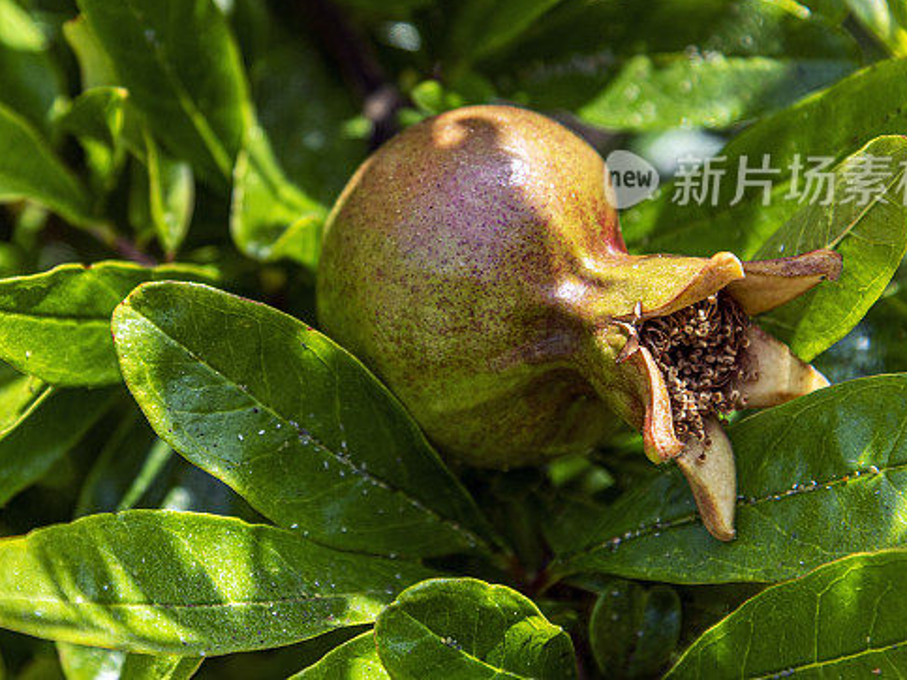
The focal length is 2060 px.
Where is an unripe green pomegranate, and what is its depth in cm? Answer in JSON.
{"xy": [549, 305], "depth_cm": 26.7}
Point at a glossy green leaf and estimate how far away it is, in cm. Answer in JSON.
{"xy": [169, 585], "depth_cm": 26.6}
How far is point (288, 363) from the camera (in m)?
0.274
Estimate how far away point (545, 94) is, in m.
0.329
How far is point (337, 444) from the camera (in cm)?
27.8
